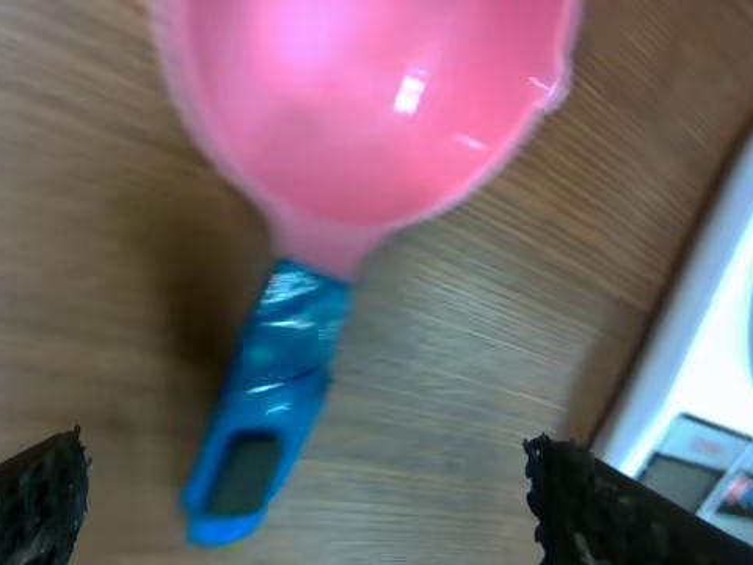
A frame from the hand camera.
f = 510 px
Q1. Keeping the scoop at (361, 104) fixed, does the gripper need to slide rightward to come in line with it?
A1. Yes.

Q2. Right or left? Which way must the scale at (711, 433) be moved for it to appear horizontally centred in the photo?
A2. Left.

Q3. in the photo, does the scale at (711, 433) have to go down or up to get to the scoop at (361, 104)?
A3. Up.

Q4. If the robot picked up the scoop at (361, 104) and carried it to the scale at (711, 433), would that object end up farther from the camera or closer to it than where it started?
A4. Farther.

